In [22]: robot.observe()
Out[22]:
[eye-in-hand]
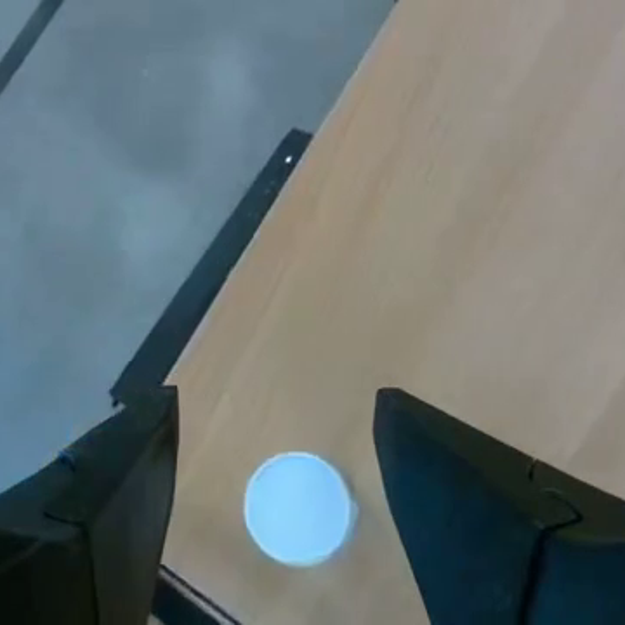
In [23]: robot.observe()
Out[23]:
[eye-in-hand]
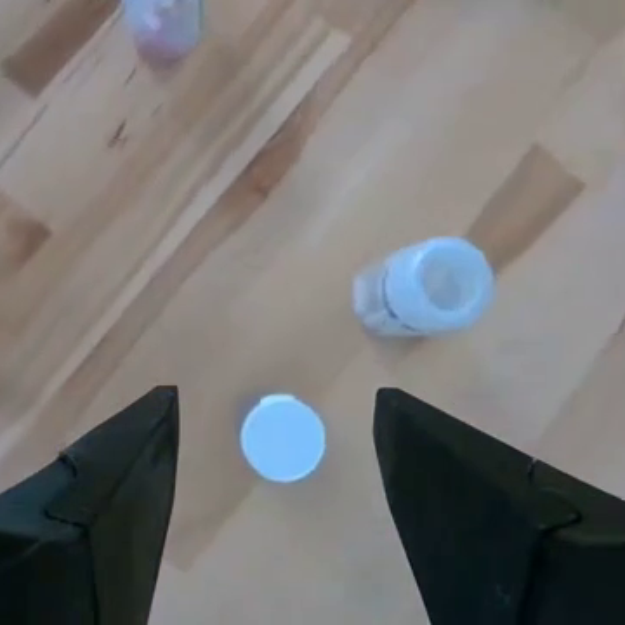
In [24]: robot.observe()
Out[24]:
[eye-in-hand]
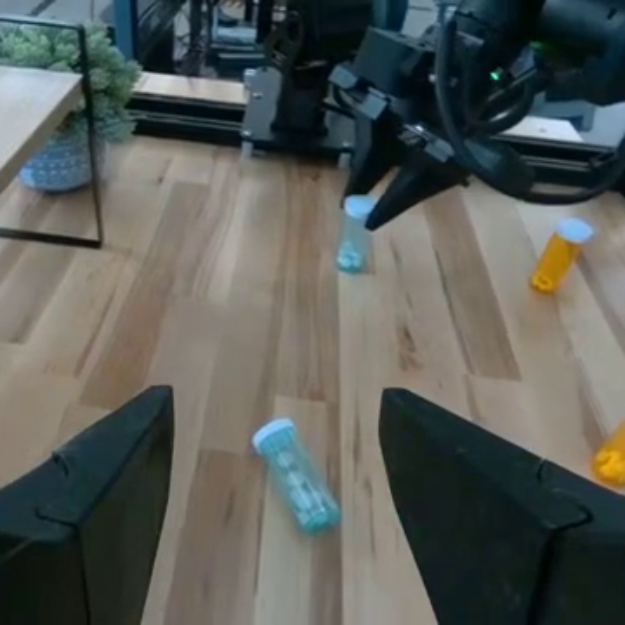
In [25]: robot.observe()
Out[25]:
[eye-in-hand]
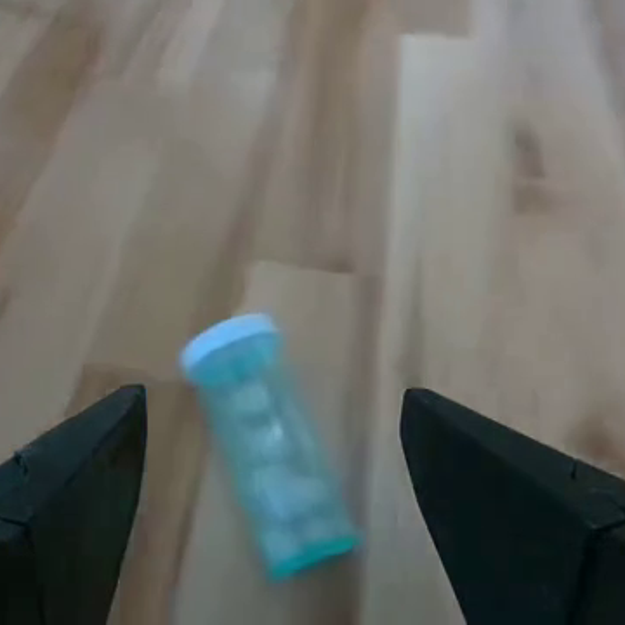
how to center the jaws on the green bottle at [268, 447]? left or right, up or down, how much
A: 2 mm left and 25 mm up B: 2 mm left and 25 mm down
B
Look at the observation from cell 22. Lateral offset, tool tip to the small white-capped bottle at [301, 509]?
5 mm right
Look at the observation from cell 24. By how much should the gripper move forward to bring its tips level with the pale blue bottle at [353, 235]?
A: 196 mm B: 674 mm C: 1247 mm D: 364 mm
D
